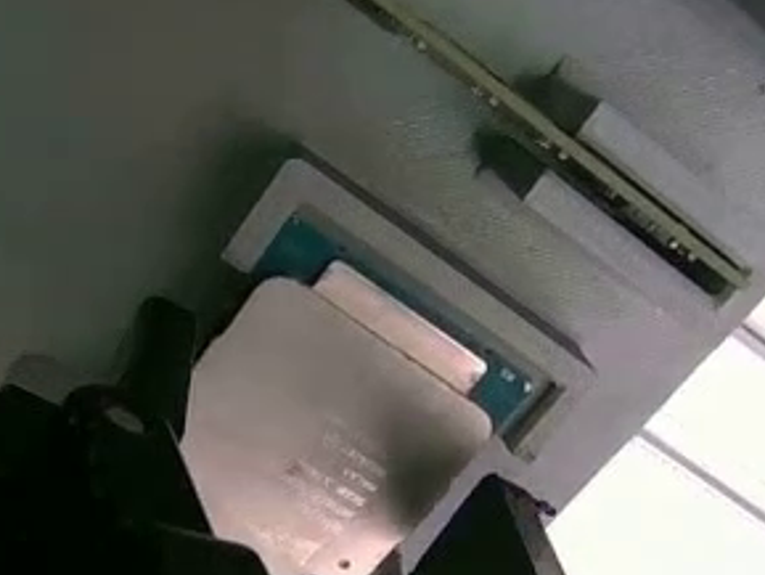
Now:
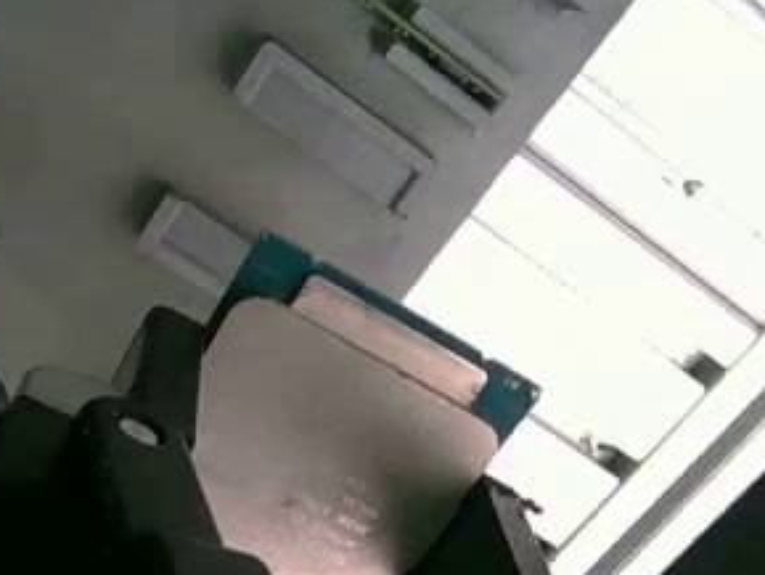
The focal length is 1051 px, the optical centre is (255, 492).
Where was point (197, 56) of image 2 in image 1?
[169, 179]
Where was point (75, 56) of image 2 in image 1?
out of view
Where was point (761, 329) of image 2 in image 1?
out of view
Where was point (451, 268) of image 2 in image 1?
[592, 507]
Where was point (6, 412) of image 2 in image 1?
on the gripper
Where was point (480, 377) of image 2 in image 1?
moved
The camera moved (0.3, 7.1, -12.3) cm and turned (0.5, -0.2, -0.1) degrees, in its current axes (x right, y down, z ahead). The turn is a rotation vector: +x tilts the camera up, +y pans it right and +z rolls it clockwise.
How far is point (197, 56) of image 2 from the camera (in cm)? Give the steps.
Match in image 1: (169, 179)
Lens distortion: small
Corrected for the turn = (169, 179) rotated by (-0.5, 0.2, 0.1) degrees = (173, 189)
Parallax in y = 189 − 56 = 133 px
Pixels from centre = 189 − 492 = -303 px
Depth = (focal length × move down − pixels from centre × move ahead) ÷ parallax = (1051 × 7.1 − (-303) × (-12.3)) ÷ 133 = (7462.1 − 3726.9) ÷ 133 = 3735.2 ÷ 133 = 28.1 cm
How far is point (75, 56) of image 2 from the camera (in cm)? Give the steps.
Match in image 1: out of view, so can't triangulate
Depth ≈ 27.8 cm
